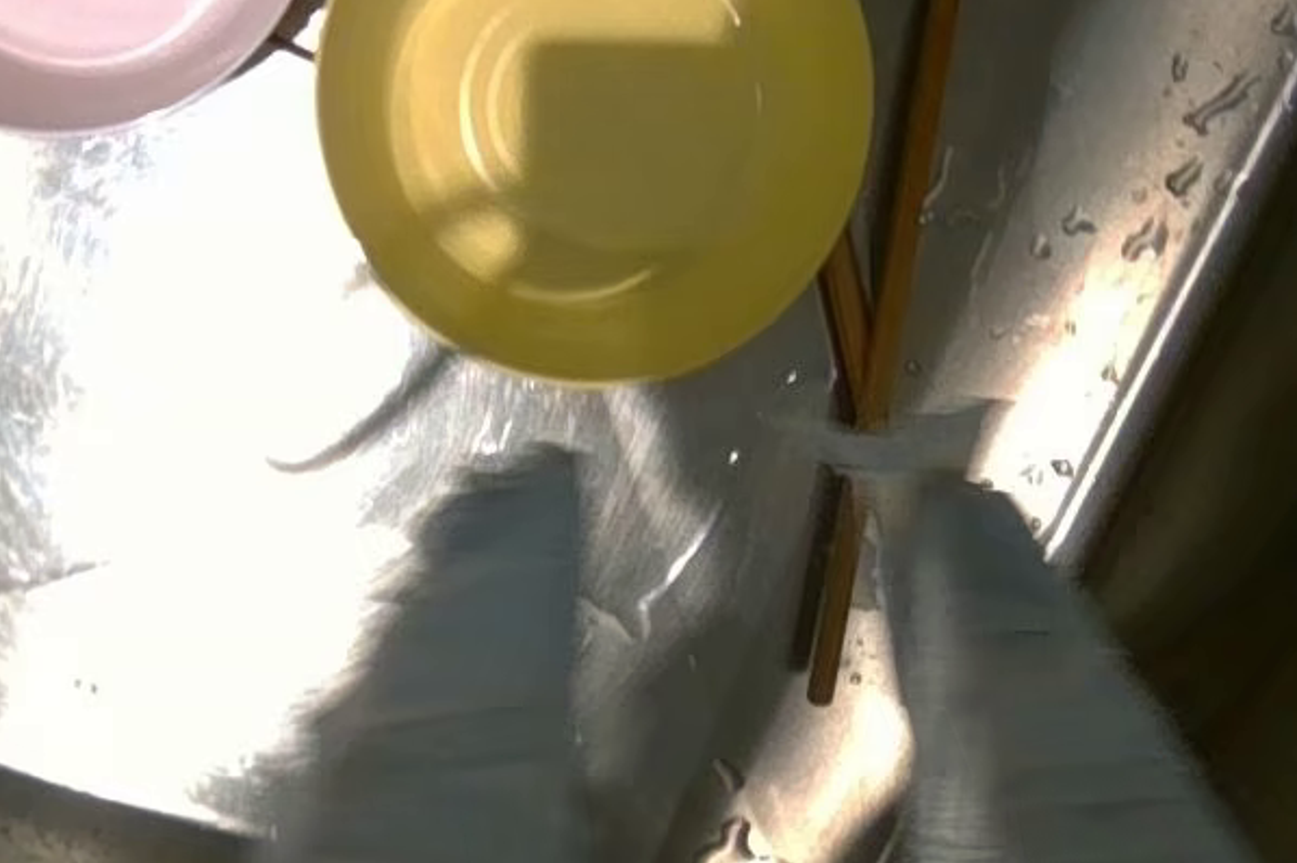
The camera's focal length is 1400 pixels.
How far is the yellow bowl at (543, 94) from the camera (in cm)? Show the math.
Real span ≈ 12.2 cm
Edge pixels: (319, 94), (870, 94)
Span in pixels = 870 − 319 = 551 px
Distance = focal length × real span ÷ span in pixels = 1400 × 12.2 ÷ 551 = 31.0 cm
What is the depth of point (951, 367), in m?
0.367
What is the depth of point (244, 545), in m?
0.367
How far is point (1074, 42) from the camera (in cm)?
34.4
